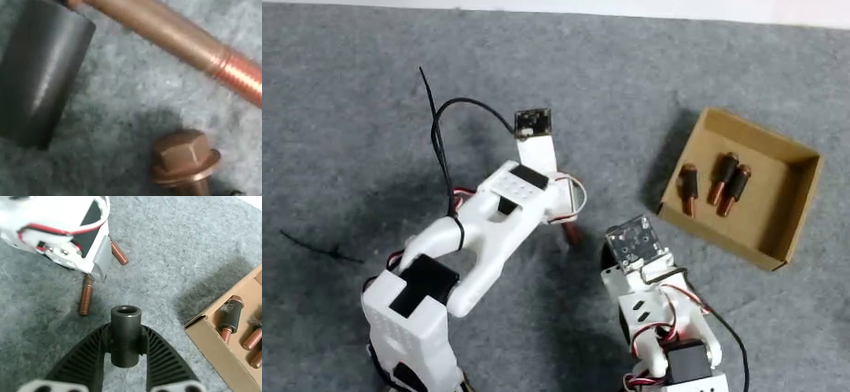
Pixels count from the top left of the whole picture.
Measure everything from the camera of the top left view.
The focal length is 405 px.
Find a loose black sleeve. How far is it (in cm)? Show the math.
Location: (38, 73)
Opposite edges: (9, 140), (64, 6)
Size in the image = sqrt((64 - 9)^2 + (140 - 6)^2) = 145 px
Real size ≈ 3.4 cm
Depth = focal length * real size / size in the image = 405 * 3.4 / 145 = 9.5 cm
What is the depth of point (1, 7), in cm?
10.3
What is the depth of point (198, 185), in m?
0.111
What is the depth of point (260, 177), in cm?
12.1
